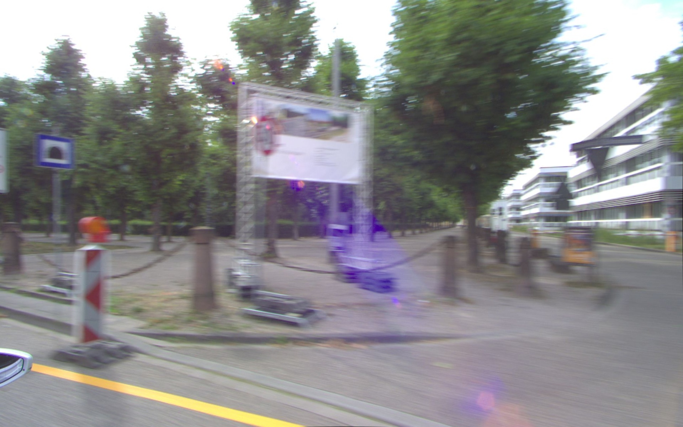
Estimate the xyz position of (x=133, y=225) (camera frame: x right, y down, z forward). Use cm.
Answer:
(-2920, 69, 4896)

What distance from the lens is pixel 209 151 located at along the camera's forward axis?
17.4 metres

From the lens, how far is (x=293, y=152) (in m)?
7.01

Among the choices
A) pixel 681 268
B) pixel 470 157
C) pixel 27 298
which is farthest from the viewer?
pixel 681 268

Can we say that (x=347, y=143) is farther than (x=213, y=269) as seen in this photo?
Yes

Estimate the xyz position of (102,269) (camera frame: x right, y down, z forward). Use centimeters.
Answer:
(-276, 55, 403)

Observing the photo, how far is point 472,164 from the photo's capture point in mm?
8774

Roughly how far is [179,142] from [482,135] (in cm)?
1239

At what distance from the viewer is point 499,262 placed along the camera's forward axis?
11802mm

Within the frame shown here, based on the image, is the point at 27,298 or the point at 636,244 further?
the point at 636,244

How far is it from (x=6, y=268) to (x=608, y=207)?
41.9 metres

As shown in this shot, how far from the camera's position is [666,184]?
23.8 metres

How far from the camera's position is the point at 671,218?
24134mm

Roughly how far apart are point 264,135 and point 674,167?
101 ft

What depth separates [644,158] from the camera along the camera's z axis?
30.7 meters

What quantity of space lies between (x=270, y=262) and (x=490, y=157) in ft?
24.6

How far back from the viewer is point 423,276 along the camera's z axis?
9379 mm

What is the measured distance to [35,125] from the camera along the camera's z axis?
17.3 m

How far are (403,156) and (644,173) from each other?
107 feet

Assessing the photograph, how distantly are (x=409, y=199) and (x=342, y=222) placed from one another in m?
20.7

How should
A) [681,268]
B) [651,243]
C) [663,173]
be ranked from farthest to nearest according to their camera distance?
[663,173], [651,243], [681,268]

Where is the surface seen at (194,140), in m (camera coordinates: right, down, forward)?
(-6.43, -3.36, 15.24)

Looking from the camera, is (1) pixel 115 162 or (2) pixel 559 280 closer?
(2) pixel 559 280
